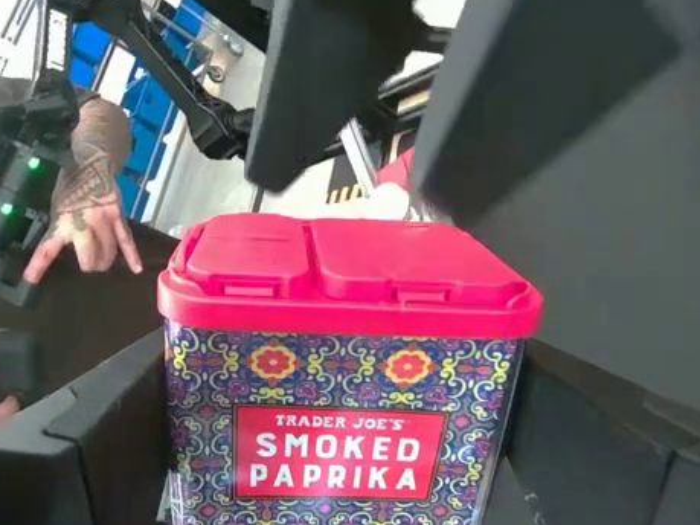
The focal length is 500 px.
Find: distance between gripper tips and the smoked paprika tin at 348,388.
27 mm
